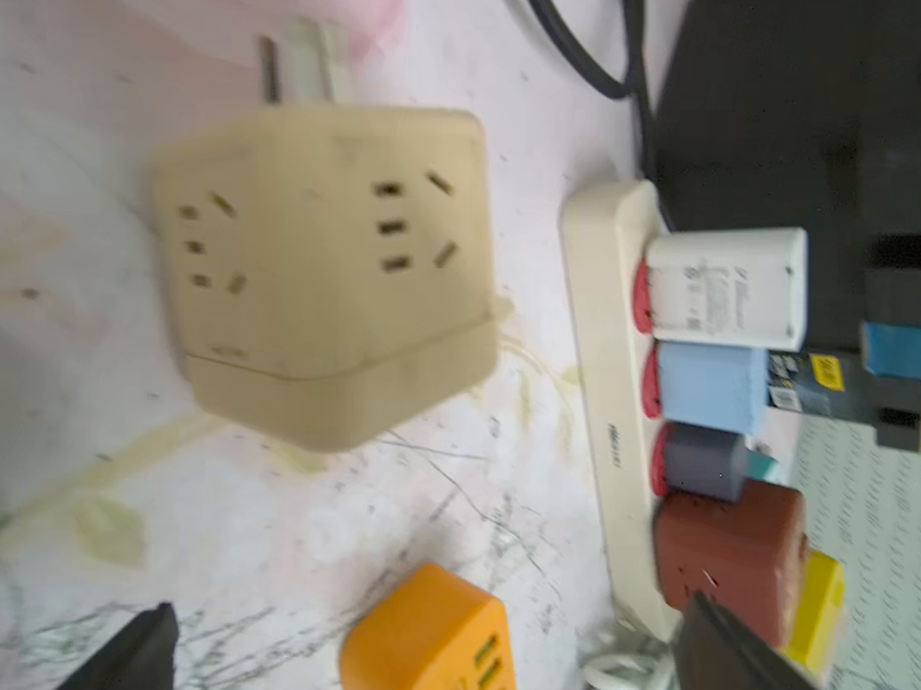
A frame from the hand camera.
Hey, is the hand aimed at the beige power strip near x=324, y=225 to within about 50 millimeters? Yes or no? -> No.
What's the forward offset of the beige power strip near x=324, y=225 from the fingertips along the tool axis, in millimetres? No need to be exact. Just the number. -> 29
